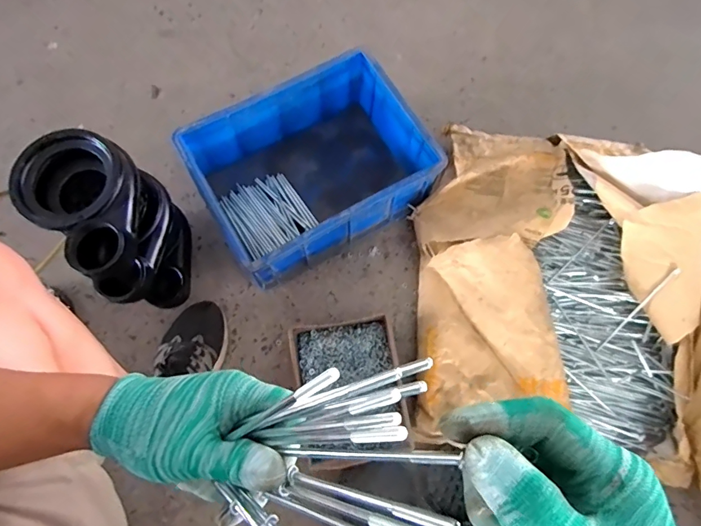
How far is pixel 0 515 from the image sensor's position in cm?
34.8

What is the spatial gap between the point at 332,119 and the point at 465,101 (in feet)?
0.990

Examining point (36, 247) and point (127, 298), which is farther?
point (36, 247)

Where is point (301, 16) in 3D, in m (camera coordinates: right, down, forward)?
(-0.111, -0.573, 1.053)

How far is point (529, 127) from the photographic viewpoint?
962 millimetres

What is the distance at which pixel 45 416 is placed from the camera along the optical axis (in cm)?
27.4

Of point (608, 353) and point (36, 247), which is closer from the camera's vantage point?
point (608, 353)

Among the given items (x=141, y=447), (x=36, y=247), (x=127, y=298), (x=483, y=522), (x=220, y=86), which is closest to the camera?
(x=483, y=522)

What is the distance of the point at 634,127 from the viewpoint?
0.954m

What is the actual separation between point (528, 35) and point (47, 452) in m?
1.204

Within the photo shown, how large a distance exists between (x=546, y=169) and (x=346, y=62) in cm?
43.0

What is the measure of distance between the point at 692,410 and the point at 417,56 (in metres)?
0.893

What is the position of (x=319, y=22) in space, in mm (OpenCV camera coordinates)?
(-68, -553, 1040)

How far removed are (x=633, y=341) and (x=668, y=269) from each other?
0.142m

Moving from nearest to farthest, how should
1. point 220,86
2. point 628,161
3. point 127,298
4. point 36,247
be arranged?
1. point 127,298
2. point 628,161
3. point 36,247
4. point 220,86

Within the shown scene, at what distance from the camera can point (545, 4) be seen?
109.7 cm

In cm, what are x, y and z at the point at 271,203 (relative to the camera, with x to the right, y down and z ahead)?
(-15.4, -11.5, 87.5)

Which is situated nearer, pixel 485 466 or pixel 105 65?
pixel 485 466

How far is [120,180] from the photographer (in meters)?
0.610

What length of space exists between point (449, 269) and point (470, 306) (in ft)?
0.251

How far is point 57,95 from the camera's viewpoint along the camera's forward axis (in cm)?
95.9

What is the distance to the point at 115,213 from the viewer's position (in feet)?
1.982

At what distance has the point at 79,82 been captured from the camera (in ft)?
3.173
